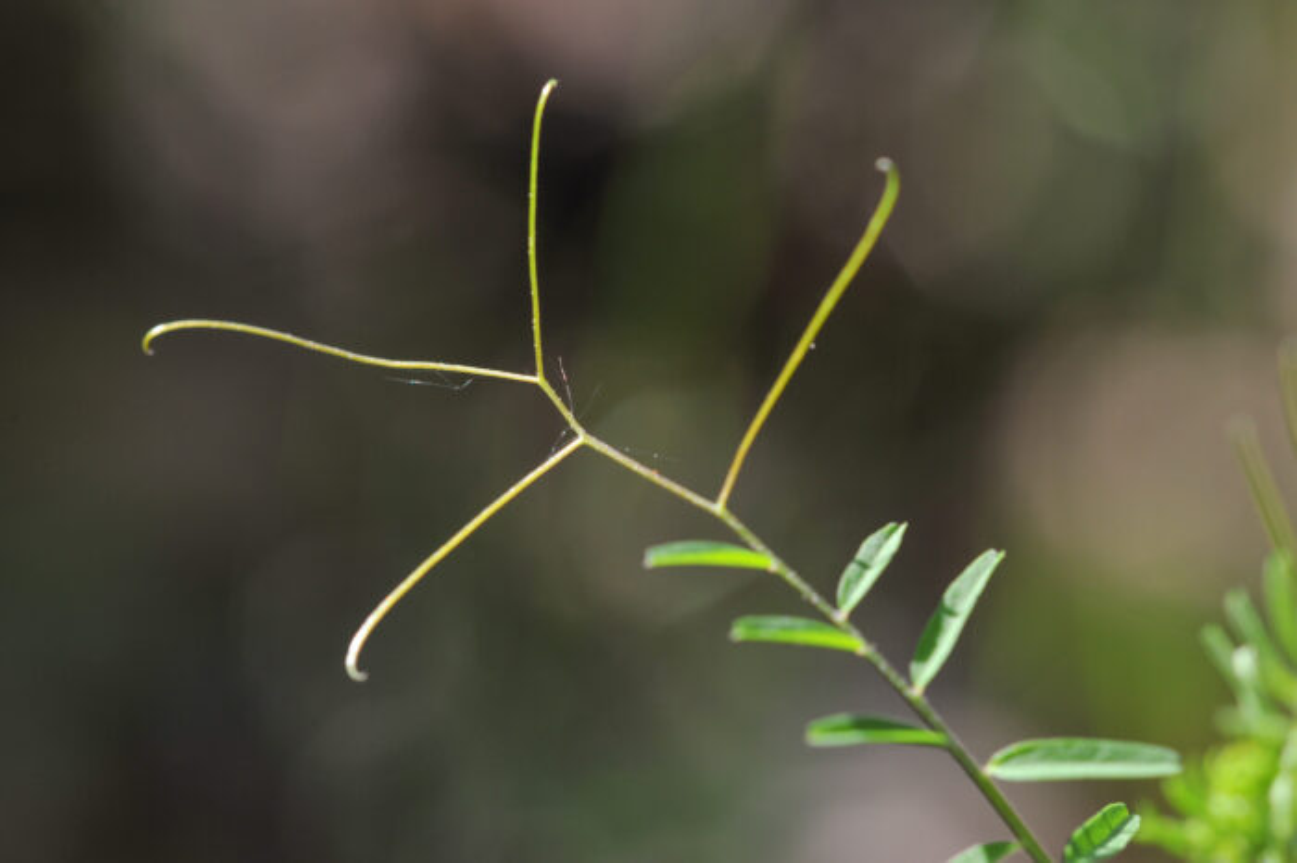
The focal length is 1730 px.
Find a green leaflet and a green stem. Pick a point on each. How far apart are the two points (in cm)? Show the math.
Green leaflet: pixel (1081, 760), depth ≈ 11.6 cm
Green stem: pixel (816, 323), depth ≈ 10.9 cm
Difference in the image plane ≈ 3.4 cm
Depth difference = 11.6 − 10.9 = 0.7 cm
Total distance = √(difference in the image plane² + depth difference²) = √(3.4² + 0.7²) = 3.5 cm
